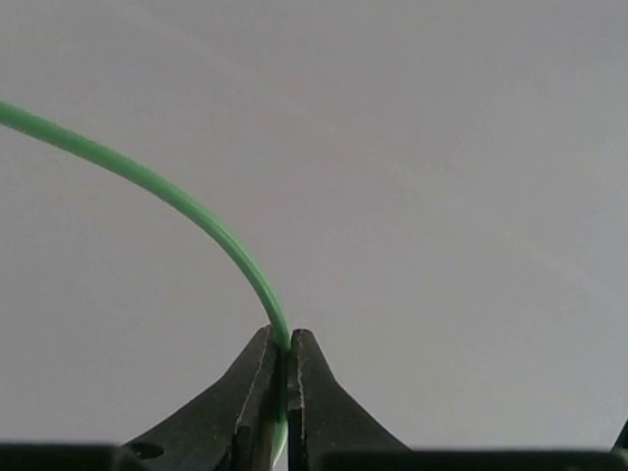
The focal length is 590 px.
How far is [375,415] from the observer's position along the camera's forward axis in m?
0.656

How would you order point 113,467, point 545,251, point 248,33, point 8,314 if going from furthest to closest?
point 545,251
point 248,33
point 8,314
point 113,467

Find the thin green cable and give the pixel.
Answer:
(53, 133)

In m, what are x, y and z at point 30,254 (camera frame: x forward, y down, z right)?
(0.603, 0.020, -0.291)

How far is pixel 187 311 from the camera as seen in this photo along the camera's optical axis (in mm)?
627

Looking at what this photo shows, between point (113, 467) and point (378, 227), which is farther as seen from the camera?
point (378, 227)

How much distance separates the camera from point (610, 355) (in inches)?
27.64

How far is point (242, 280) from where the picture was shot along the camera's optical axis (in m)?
0.636

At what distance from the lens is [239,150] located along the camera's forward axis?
64.0 cm

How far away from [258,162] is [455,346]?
0.303 metres

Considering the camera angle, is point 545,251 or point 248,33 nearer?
point 248,33

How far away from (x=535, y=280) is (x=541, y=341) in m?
0.073

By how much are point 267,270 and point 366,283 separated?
4.33 inches

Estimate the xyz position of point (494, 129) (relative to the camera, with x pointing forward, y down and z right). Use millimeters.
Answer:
(685, -121, 206)

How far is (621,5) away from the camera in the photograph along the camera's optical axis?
2.333ft

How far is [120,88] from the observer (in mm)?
622

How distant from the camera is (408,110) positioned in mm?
670

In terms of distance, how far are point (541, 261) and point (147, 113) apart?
47.2cm
